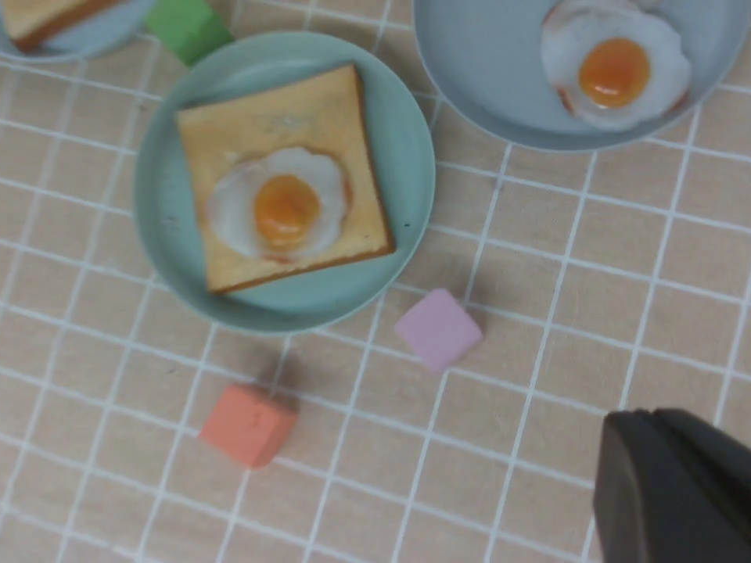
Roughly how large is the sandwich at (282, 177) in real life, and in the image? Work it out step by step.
Physical size ≈ 11.5 cm
Opposite edges: (265, 92), (302, 272)
Size in pixels = √((302 - 265)² + (272 - 92)²) = 184 px
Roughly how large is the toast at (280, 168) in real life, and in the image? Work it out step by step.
Physical size ≈ 11.6 cm
Opposite edges: (265, 91), (302, 272)
Size in pixels = √((302 - 265)² + (272 - 91)²) = 185 px
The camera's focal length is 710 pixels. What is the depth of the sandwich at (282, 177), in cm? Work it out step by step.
Distance from the camera = focal length · physical size / size in pixels = 710 · 11.5 / 184 = 44.4 cm
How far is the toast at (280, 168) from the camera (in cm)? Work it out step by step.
Distance from the camera = focal length · physical size / size in pixels = 710 · 11.6 / 185 = 44.5 cm
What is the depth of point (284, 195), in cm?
41.1
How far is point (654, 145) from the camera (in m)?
0.41
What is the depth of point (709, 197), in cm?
39.7
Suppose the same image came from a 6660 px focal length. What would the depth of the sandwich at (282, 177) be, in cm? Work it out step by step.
Distance from the camera = focal length · physical size / size in pixels = 6660 · 11.5 / 184 = 416.2 cm
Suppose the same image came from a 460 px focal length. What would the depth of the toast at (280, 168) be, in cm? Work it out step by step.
Distance from the camera = focal length · physical size / size in pixels = 460 · 11.6 / 185 = 28.8 cm
